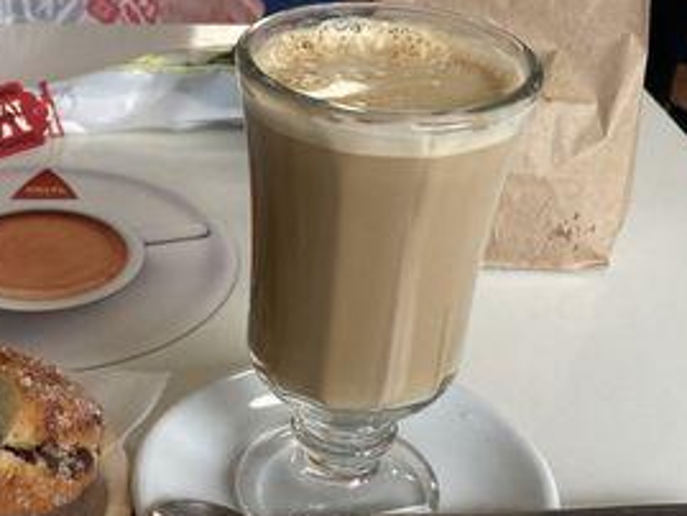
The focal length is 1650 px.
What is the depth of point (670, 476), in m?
0.562
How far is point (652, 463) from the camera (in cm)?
56.7
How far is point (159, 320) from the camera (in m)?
0.631
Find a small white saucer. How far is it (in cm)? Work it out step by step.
Position in the image: (249, 412)
Edges: (131, 489), (555, 499)
Apparent size = sqrt((555 - 131)^2 + (499 - 489)^2) = 424 px
True size: about 14.2 cm
Distance from the camera = focal length * true size / apparent size = 1650 * 14.2 / 424 = 55.3 cm
